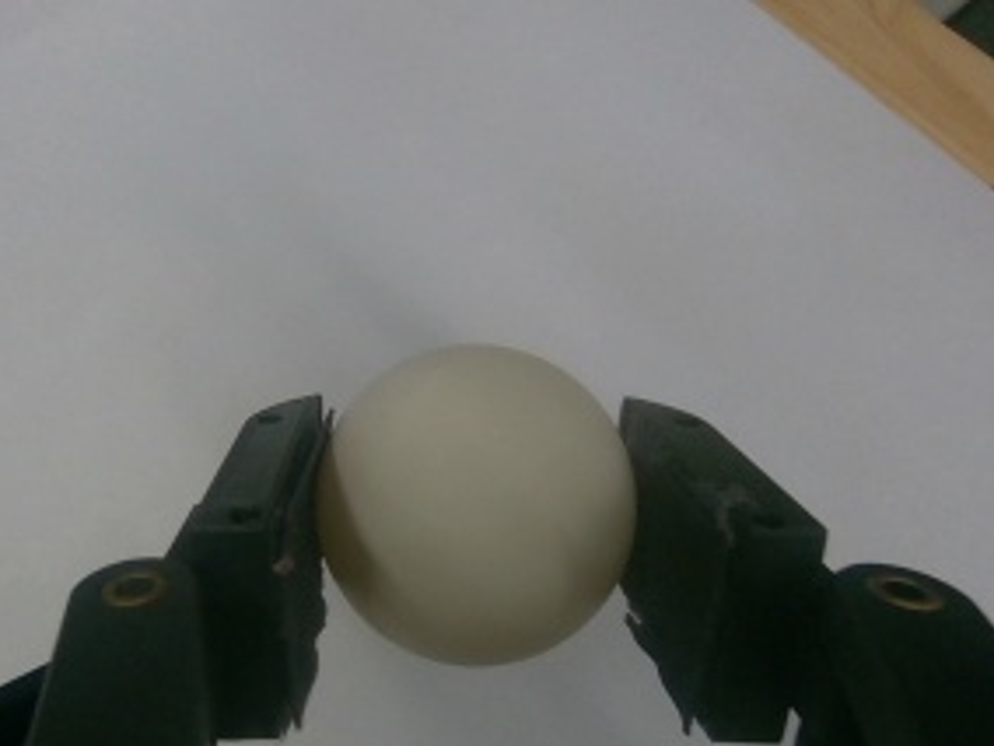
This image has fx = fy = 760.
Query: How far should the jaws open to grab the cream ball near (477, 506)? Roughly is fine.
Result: I'd estimate 4 centimetres.
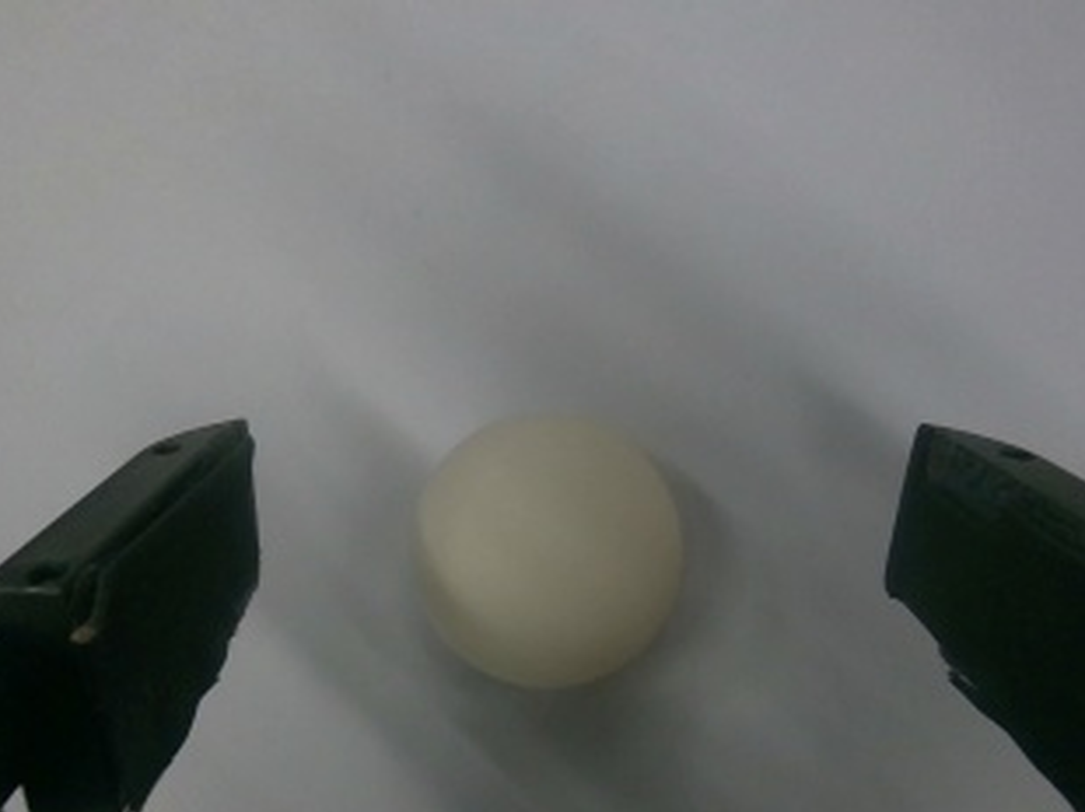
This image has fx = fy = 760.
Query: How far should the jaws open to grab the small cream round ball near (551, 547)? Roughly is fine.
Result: I'd estimate 4 centimetres.
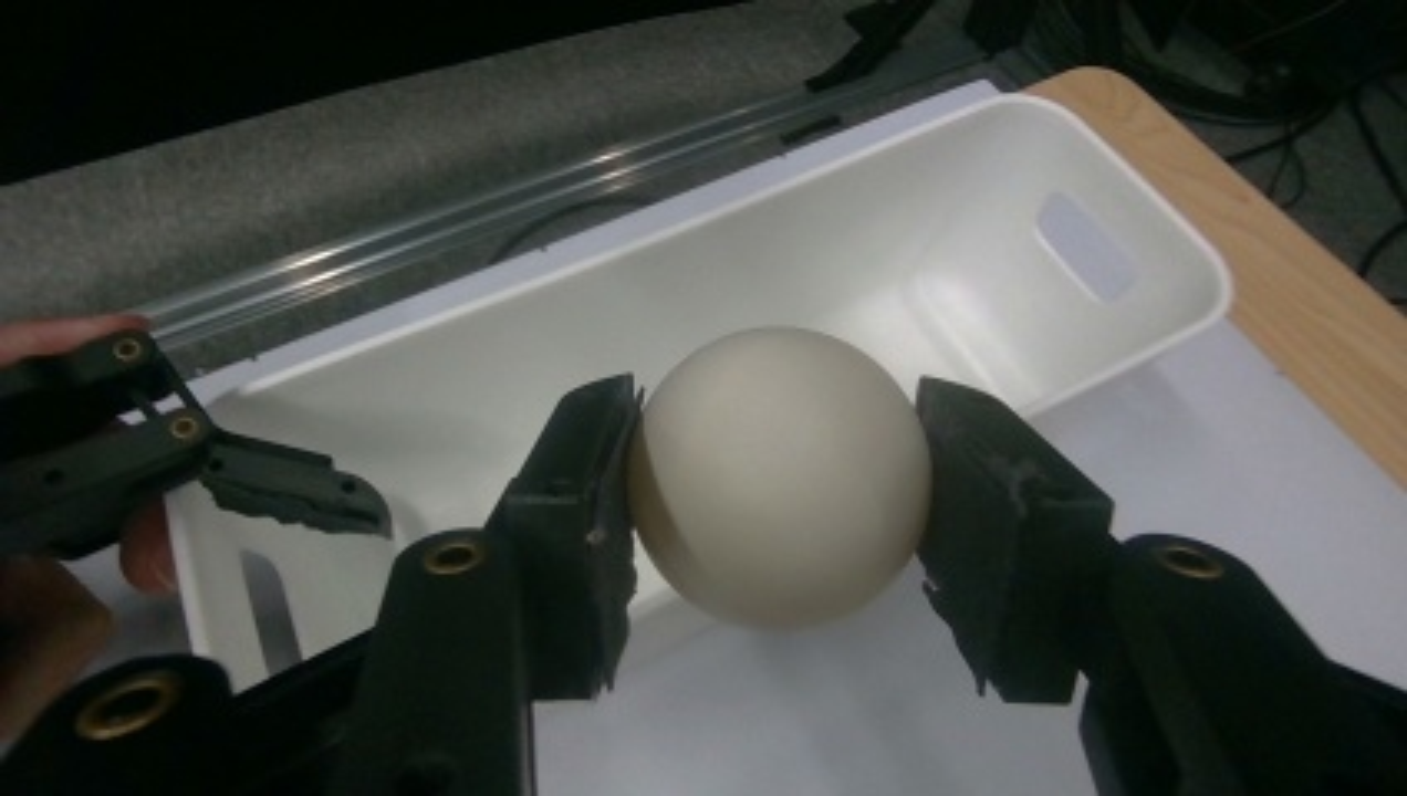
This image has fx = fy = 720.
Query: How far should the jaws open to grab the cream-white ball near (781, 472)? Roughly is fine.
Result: I'd estimate 4 centimetres.
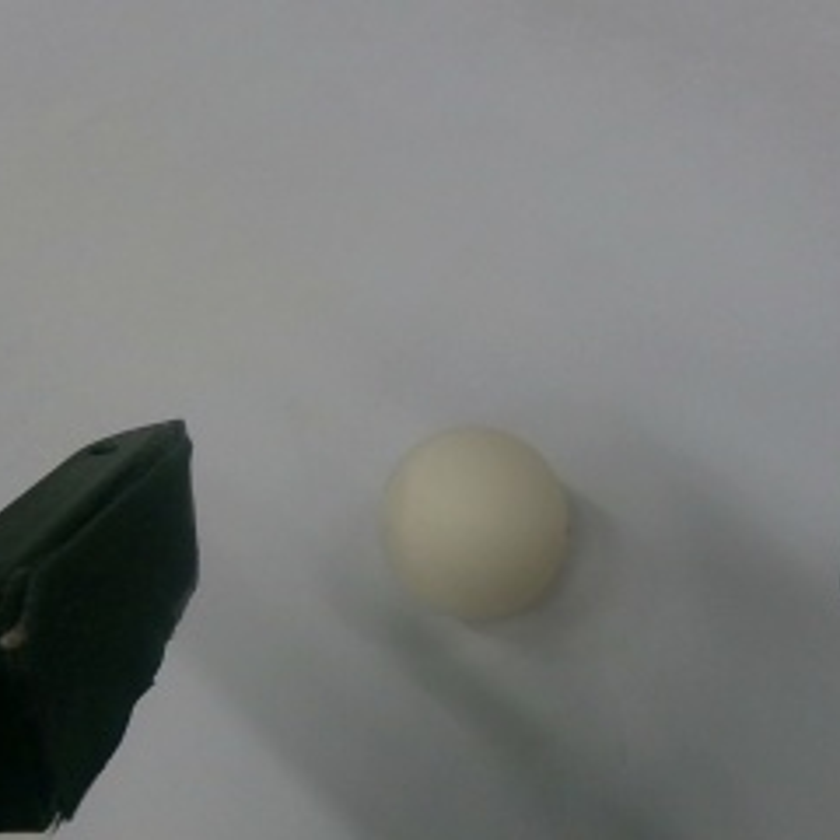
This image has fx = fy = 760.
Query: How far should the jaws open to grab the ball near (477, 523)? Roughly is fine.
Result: I'd estimate 4 centimetres.
